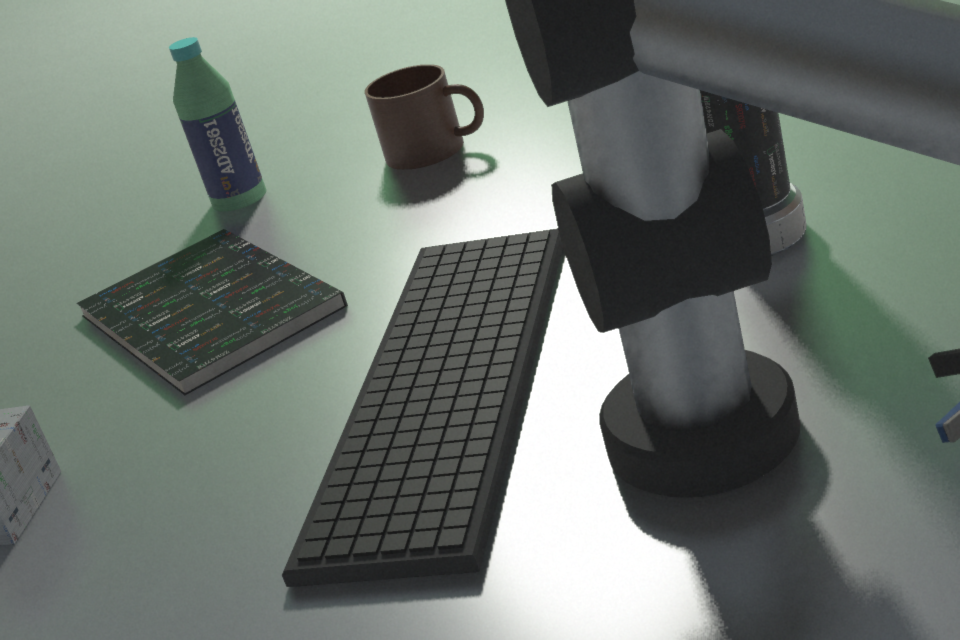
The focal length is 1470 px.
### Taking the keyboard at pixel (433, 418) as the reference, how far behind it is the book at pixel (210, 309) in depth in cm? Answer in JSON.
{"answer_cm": 25}

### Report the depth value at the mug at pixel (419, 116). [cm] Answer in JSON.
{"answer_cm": 147}

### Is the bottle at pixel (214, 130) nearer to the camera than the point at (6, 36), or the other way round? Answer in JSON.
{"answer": "bottle at pixel (214, 130)"}

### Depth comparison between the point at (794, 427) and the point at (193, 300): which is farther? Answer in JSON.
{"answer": "point at (193, 300)"}

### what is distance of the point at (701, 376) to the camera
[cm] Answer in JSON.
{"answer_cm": 90}

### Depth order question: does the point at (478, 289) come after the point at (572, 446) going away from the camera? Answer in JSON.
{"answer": true}

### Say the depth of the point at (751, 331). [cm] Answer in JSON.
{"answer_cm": 107}

